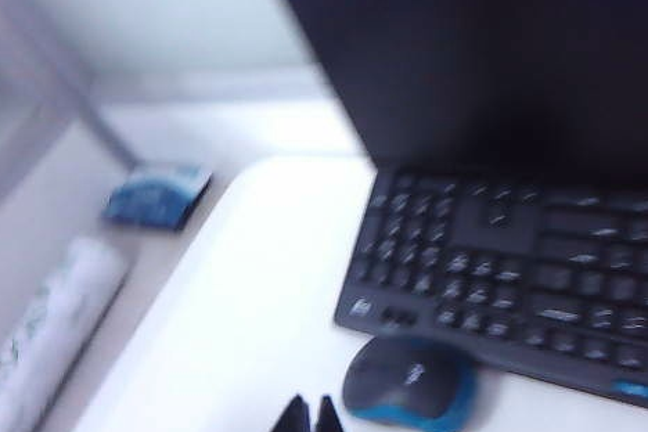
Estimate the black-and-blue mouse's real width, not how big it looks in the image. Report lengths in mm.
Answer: about 56 mm
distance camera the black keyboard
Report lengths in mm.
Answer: about 401 mm
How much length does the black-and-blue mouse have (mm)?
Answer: about 90 mm
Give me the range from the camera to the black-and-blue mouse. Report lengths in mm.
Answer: about 406 mm
